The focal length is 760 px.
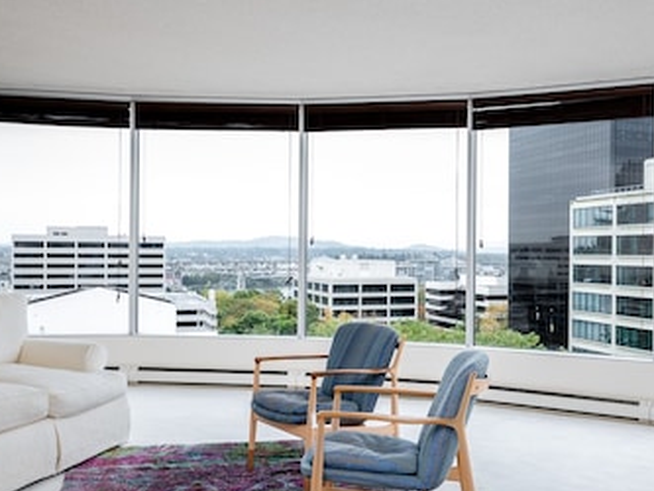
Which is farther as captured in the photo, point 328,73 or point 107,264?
point 107,264

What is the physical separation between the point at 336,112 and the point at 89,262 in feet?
9.08

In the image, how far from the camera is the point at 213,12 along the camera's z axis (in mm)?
4877

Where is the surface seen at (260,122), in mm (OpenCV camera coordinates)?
(-627, -1186, 7494)

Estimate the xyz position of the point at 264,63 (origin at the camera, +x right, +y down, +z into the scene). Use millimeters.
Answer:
(-475, -1419, 6059)

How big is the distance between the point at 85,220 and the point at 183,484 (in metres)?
3.91

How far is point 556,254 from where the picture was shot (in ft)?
21.2

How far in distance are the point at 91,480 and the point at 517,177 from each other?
4241 mm

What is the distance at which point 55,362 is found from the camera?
527 centimetres

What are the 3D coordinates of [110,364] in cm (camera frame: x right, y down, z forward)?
(-201, 112, 740)

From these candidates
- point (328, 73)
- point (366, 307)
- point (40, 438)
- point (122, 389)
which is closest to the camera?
point (40, 438)

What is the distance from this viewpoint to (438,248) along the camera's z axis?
7.10 metres

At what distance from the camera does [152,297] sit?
24.9 ft

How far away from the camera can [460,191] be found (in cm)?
695

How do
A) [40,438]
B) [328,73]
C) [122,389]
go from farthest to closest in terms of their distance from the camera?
[328,73] → [122,389] → [40,438]

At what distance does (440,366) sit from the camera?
6.73 m

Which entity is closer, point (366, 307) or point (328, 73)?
point (328, 73)

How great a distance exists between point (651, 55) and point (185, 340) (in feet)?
15.8

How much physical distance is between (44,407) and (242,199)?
11.2 feet

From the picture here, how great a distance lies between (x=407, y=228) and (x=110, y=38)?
3099 millimetres

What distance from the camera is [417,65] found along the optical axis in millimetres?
5913

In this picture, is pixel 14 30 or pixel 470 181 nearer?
pixel 14 30

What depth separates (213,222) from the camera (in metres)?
7.59
